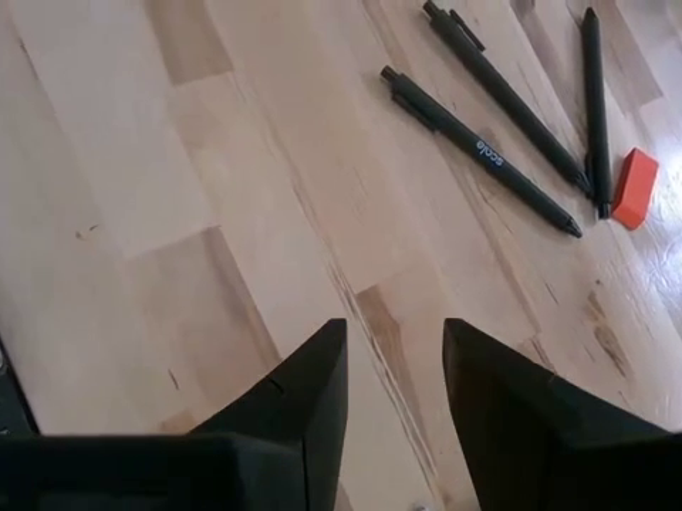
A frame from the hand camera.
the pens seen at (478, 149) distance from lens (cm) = 24.7
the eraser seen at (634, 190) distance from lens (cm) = 27.4
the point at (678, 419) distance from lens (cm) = 26.2
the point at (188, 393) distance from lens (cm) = 19.2
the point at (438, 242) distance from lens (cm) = 23.9
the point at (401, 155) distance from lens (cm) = 24.3
